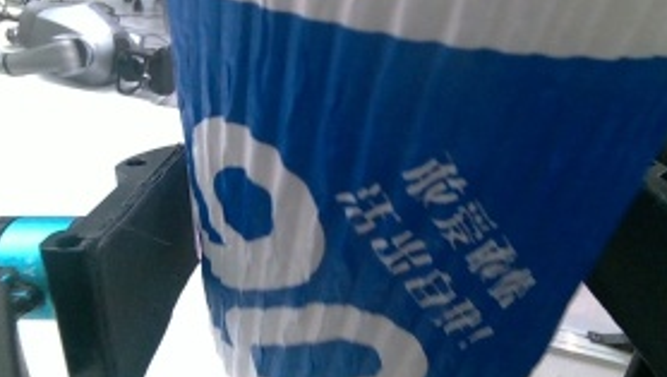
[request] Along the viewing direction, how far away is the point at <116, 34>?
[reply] Roughly 184.5 cm.
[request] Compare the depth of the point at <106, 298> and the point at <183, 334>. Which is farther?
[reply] The point at <183, 334>.
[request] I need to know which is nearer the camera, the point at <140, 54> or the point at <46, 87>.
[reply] The point at <46, 87>.
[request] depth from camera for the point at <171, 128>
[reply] Roughly 48.5 cm.
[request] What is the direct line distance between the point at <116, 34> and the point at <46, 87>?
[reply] Roughly 148.9 cm.
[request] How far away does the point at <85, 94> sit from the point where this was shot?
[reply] Roughly 51.5 cm.
